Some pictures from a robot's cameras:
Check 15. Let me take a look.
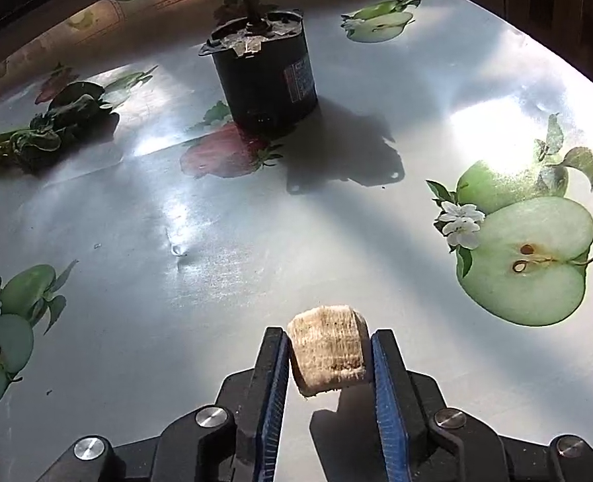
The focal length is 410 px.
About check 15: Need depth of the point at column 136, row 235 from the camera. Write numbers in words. Twenty centimetres.
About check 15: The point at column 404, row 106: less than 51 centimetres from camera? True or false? True.
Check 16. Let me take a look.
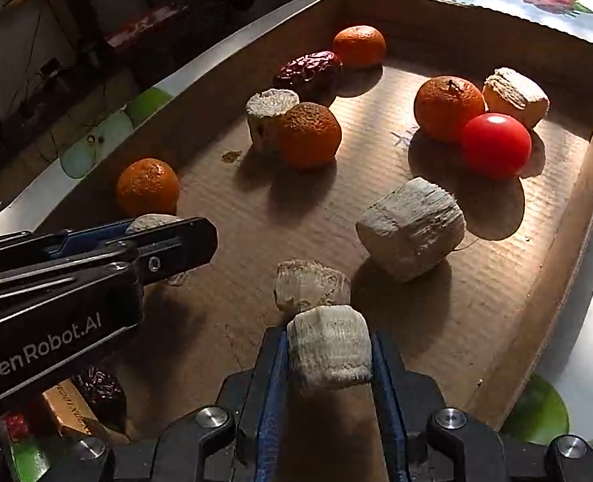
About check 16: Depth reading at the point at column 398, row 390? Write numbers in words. Nine centimetres.
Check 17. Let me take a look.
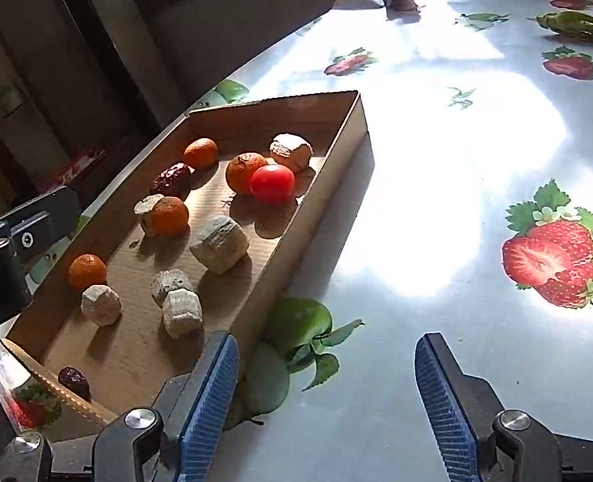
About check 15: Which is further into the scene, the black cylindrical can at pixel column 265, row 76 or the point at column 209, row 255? The black cylindrical can at pixel column 265, row 76.
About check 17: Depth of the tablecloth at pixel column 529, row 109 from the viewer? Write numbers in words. Twenty-eight centimetres.
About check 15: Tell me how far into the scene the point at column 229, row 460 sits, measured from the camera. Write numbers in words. Seven centimetres.
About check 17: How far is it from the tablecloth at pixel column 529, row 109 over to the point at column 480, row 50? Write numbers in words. Fifteen centimetres.
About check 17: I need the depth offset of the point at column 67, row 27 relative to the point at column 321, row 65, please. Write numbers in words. One hundred two centimetres.
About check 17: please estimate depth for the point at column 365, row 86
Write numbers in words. Forty centimetres.
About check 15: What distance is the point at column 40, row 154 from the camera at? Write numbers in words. Twenty-nine centimetres.
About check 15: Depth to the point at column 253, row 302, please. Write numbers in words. Sixteen centimetres.
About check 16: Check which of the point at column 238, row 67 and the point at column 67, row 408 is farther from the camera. The point at column 238, row 67.
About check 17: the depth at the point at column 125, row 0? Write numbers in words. One hundred fifty-nine centimetres.
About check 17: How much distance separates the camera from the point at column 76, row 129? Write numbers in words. One hundred seventy-five centimetres.
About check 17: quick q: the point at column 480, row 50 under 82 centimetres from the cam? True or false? True.
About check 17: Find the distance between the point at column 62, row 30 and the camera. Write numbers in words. One hundred fifty-one centimetres.
